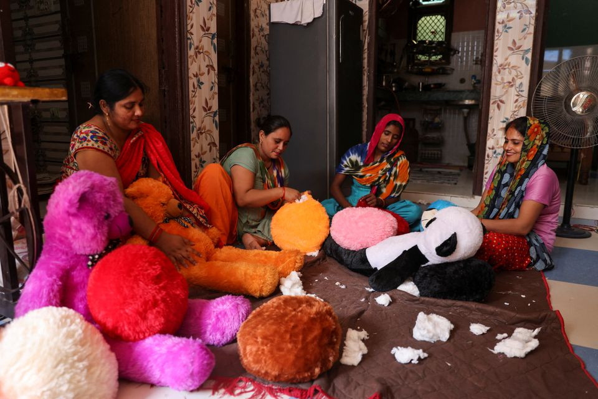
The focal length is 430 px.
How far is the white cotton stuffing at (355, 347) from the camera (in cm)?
139.7
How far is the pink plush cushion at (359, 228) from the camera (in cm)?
211.1
